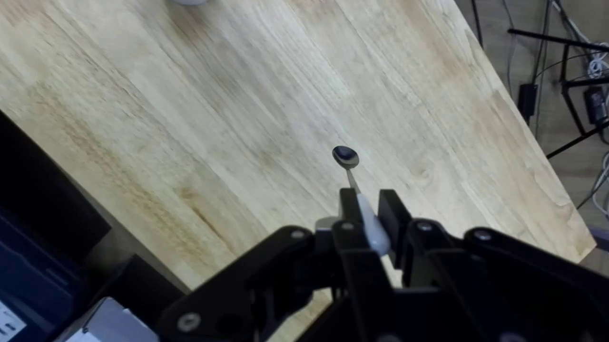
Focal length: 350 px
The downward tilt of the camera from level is 75 degrees.
